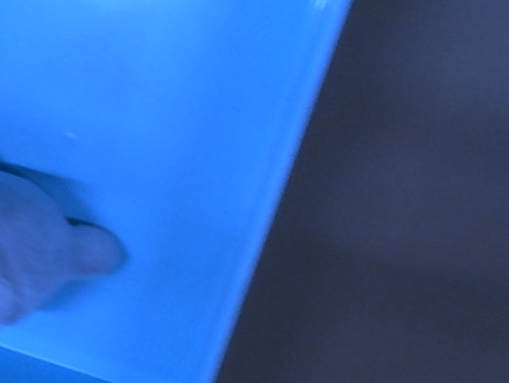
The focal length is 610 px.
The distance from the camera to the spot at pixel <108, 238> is 38 centimeters.
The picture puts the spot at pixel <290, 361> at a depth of 40 centimeters.
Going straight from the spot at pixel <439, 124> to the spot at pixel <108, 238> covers 21 centimeters.
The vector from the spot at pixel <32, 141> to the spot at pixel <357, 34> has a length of 20 centimeters.
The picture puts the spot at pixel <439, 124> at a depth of 35 centimeters.
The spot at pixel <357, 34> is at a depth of 34 centimeters.
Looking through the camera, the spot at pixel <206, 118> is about 36 centimeters away.
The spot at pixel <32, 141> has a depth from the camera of 37 centimeters.
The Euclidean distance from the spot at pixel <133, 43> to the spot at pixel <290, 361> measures 22 centimeters.
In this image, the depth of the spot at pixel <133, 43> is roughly 35 centimeters.
